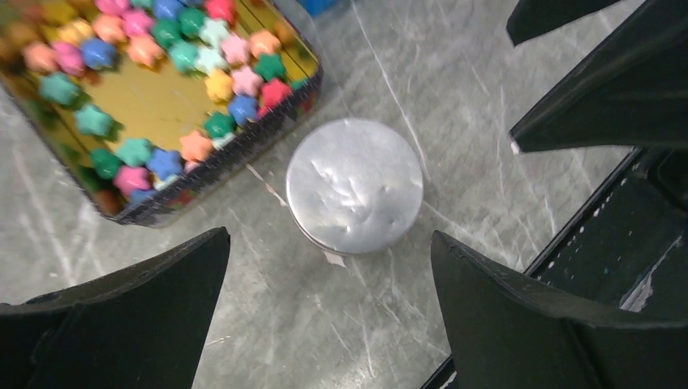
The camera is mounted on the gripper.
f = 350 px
The separation between the fingertips and the silver lid at pixel (354, 176) measures 0.067 meters.
